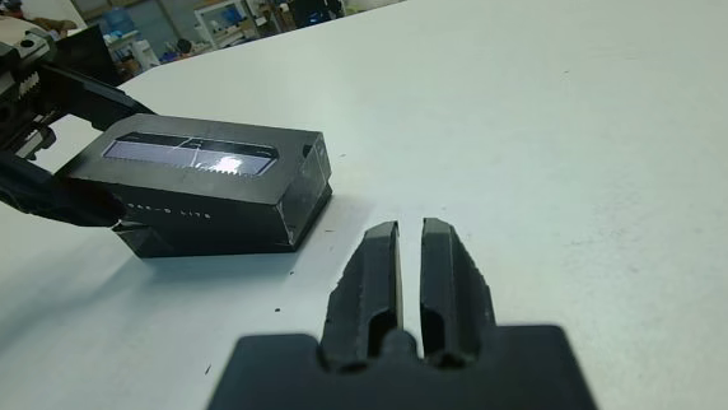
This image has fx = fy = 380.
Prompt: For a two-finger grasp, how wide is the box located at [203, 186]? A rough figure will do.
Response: about 7 cm

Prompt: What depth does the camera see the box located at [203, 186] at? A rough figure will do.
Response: about 17 cm

